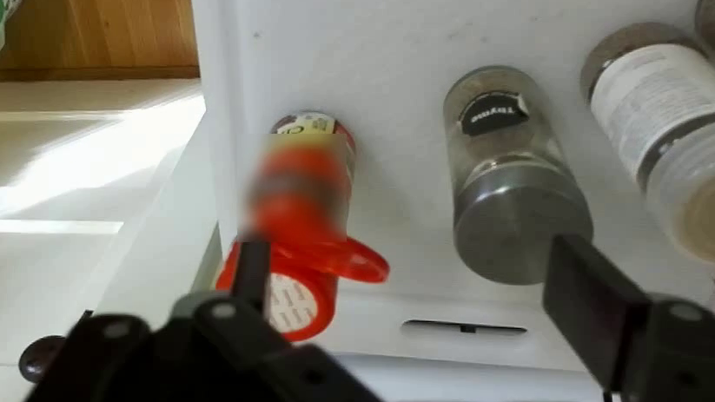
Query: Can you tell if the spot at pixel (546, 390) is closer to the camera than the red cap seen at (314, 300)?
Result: No
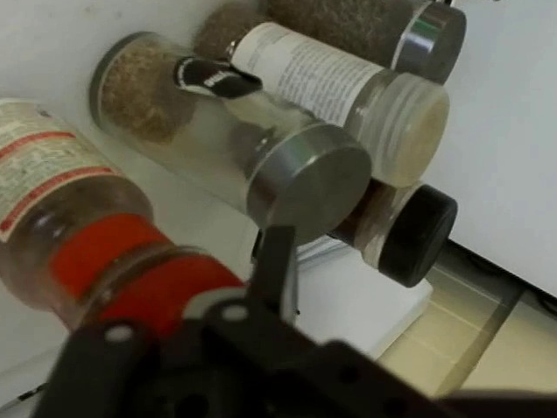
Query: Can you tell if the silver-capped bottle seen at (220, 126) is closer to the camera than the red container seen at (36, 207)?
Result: No
